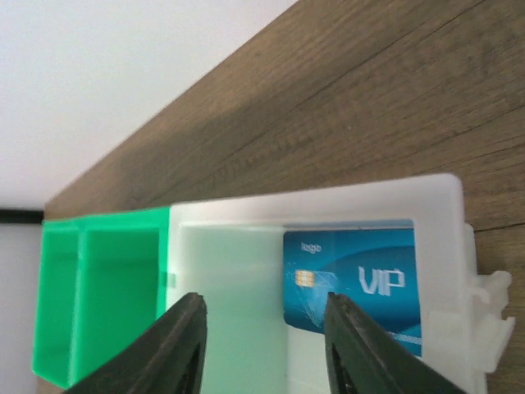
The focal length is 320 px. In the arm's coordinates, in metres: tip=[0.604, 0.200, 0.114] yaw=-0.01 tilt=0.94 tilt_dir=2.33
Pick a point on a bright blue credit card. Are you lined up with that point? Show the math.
Bright blue credit card: pixel (367, 266)
Spot straight below the gripper: (377, 292)
Offset right in the picture ≈ -0.005 m
Offset up in the picture ≈ 0.012 m
Picture right, in the arm's axes = (cos(yaw), sin(yaw)) = (cos(-0.01), sin(-0.01)) = (1.000, -0.010)
Picture up, in the arm's axes = (-sin(yaw), cos(yaw)) = (0.010, 1.000)
Move = offset right × picture right + offset up × picture up = -0.005 × (1.000, -0.010) + 0.012 × (0.010, 1.000) = (-0.005, 0.012) m
Goal = tip + move = (0.604, 0.200) + (-0.005, 0.012) = (0.599, 0.212) m
Length of the move = √((-0.005)² + 0.012²) = 0.013 m
Lined up (within 0.02 m)? 0.013 < 0.02, so yes
